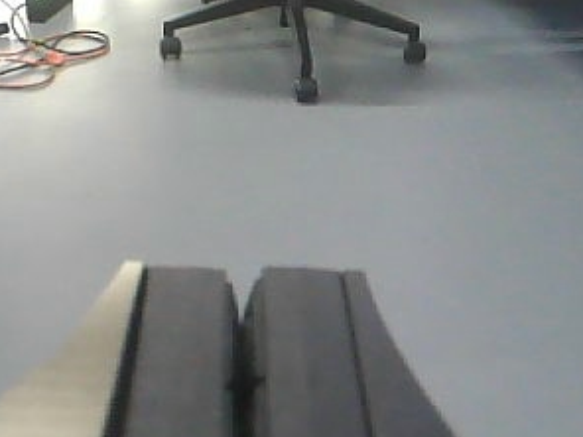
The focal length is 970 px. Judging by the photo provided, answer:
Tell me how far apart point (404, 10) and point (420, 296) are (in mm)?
1289

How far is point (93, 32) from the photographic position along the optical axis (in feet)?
7.710

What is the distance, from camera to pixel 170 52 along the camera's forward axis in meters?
2.252

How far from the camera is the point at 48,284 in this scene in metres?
1.521

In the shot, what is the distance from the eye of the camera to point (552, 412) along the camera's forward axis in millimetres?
1411

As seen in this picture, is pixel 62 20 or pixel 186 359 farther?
pixel 62 20

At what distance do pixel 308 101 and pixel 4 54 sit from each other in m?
0.709

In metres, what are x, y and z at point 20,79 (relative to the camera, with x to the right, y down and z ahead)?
(-0.590, -0.302, 2.098)

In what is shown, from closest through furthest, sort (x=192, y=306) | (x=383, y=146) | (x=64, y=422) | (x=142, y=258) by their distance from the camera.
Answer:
(x=64, y=422) → (x=192, y=306) → (x=142, y=258) → (x=383, y=146)

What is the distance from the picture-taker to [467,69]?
238.2 centimetres

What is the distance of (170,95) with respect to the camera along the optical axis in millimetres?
2105

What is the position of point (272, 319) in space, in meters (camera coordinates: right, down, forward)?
(-0.002, 0.011, 0.113)

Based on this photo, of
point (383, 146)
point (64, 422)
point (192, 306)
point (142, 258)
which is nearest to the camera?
point (64, 422)

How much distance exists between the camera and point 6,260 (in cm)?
155.9

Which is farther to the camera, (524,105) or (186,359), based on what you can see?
(524,105)

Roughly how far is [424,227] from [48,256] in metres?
0.655

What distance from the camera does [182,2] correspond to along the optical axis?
256.6cm

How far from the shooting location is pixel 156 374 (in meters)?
0.104

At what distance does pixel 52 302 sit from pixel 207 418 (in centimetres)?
143.4

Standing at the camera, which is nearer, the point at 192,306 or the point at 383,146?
the point at 192,306

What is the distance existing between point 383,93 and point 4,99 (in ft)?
2.737

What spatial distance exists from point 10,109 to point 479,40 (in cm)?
122.6

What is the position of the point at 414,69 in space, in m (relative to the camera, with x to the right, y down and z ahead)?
(0.296, -0.356, 2.347)
